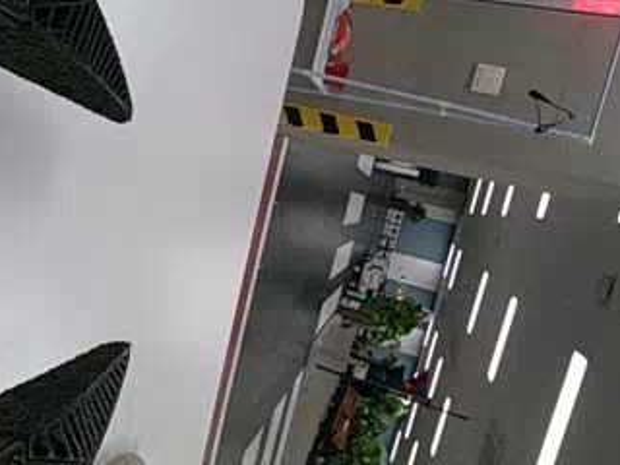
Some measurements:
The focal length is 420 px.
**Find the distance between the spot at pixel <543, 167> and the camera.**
Close to 183 centimetres.

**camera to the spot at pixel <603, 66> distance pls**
Approximately 176 centimetres.

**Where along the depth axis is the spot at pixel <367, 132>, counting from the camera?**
It's 203 centimetres away.

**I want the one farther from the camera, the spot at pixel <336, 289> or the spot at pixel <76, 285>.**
The more distant is the spot at pixel <336, 289>.

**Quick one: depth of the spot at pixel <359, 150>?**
Estimated at 251 centimetres.

